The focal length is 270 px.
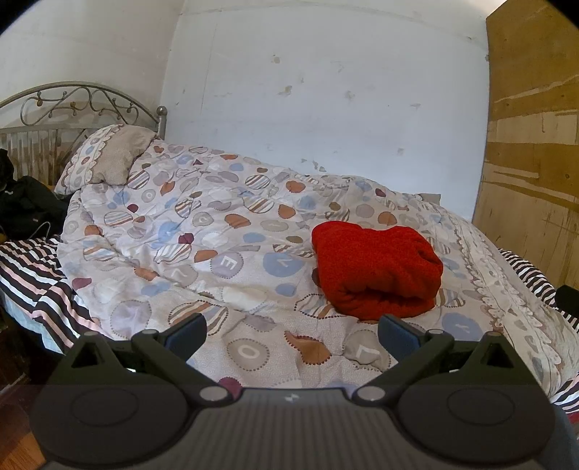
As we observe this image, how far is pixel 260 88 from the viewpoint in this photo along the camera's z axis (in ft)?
5.04

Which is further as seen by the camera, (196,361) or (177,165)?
(177,165)

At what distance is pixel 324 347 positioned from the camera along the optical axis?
305 millimetres

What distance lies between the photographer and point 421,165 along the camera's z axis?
60.02 inches

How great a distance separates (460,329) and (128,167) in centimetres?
98.5

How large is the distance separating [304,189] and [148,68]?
1.61 meters

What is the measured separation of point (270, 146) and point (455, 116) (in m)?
1.27

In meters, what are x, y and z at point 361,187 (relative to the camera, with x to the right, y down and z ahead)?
(0.230, -0.213, 0.868)

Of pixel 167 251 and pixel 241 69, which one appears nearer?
pixel 167 251

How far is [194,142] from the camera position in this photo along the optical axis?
172.9cm

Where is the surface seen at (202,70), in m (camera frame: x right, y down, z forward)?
(-0.649, -1.299, 1.537)

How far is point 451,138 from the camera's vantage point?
1.42m

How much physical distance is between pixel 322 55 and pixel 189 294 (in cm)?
171.5

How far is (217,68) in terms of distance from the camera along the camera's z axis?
4.989 feet

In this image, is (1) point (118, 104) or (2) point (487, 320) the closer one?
(2) point (487, 320)

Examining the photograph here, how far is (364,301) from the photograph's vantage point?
36.0cm

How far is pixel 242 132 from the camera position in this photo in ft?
5.43

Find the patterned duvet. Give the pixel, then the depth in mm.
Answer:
[203,231], 573 mm
